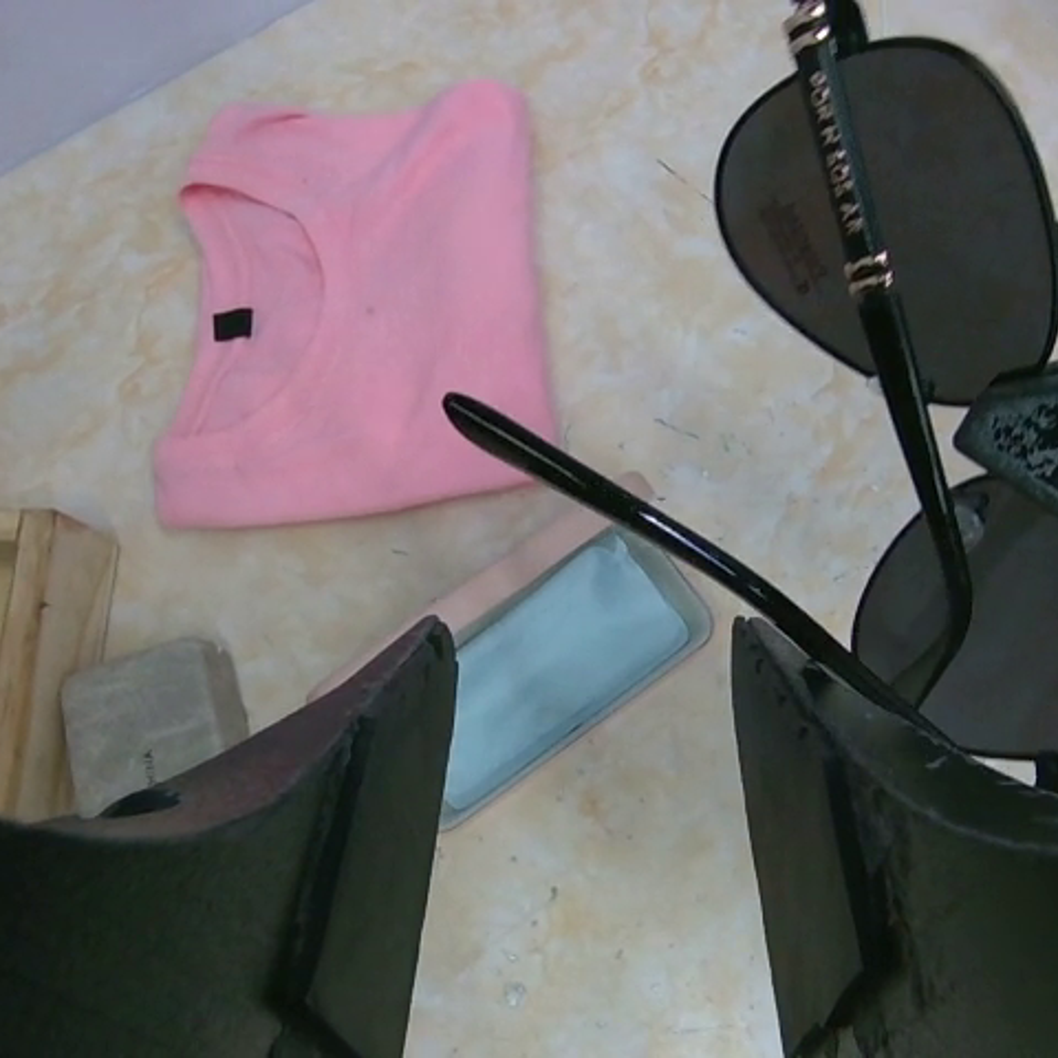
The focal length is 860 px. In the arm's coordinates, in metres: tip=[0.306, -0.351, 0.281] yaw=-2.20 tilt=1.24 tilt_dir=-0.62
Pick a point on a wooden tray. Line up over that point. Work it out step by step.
Wooden tray: pixel (51, 571)
Where the gripper would land: (626, 777)
Gap right in the image ≈ -0.252 m
Gap up in the image ≈ 0.083 m
Image right, in the arm's axes = (cos(yaw), sin(yaw)) = (cos(-2.20), sin(-2.20)) = (-0.589, -0.808)
Image up, in the arm's axes = (-sin(yaw), cos(yaw)) = (0.808, -0.589)
Move = gap right × image right + gap up × image up = -0.252 × (-0.589, -0.808) + 0.083 × (0.808, -0.589) = (0.215, 0.155) m
New position = tip + move = (0.306, -0.351) + (0.215, 0.155) = (0.521, -0.196) m
Distance to move = √(0.215² + 0.155²) = 0.265 m
Lined up before moving (within 0.02 m)? 0.265 ≥ 0.02, so no
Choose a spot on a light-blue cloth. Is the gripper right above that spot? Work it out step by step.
Light-blue cloth: pixel (594, 629)
Where the gripper would land: (626, 777)
Gap right in the image ≈ -0.014 m
Gap up in the image ≈ 0.065 m
Image right, in the arm's axes = (cos(yaw), sin(yaw)) = (cos(-2.20), sin(-2.20)) = (-0.589, -0.808)
Image up, in the arm's axes = (-sin(yaw), cos(yaw)) = (0.808, -0.589)
Move = gap right × image right + gap up × image up = -0.014 × (-0.589, -0.808) + 0.065 × (0.808, -0.589) = (0.061, -0.027) m
New position = tip + move = (0.306, -0.351) + (0.061, -0.027) = (0.367, -0.378) m
Distance to move = √(0.061² + (-0.027)²) = 0.067 m
Lined up (within 0.02 m)? 0.067 ≥ 0.02, so no
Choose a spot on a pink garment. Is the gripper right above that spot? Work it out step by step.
Pink garment: pixel (373, 232)
Where the gripper would land: (626, 777)
Gap right in the image ≈ -0.131 m
Gap up in the image ≈ 0.278 m
Image right, in the arm's axes = (cos(yaw), sin(yaw)) = (cos(-2.20), sin(-2.20)) = (-0.589, -0.808)
Image up, in the arm's axes = (-sin(yaw), cos(yaw)) = (0.808, -0.589)
Move = gap right × image right + gap up × image up = -0.131 × (-0.589, -0.808) + 0.278 × (0.808, -0.589) = (0.302, -0.058) m
New position = tip + move = (0.306, -0.351) + (0.302, -0.058) = (0.608, -0.409) m
Distance to move = √(0.302² + (-0.058)²) = 0.308 m
Lined up (within 0.02 m)? 0.308 ≥ 0.02, so no
